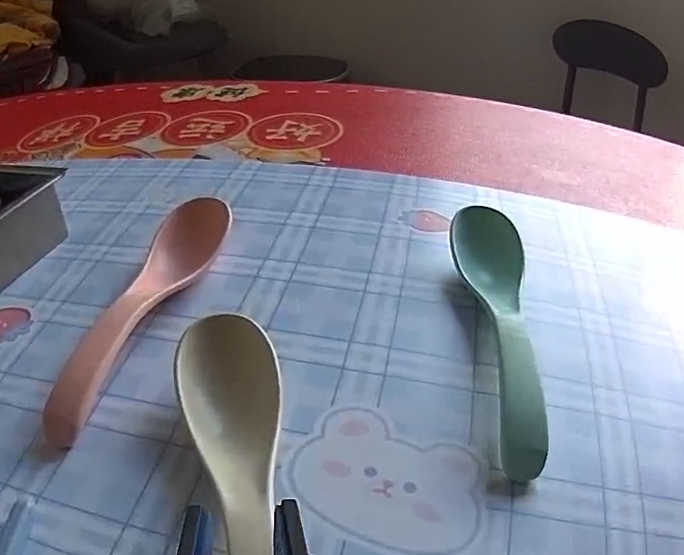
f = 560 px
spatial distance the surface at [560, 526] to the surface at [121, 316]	7 inches
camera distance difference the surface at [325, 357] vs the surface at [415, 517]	2 inches
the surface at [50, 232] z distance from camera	11 inches
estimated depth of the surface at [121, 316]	8 inches
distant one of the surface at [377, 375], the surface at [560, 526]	the surface at [377, 375]
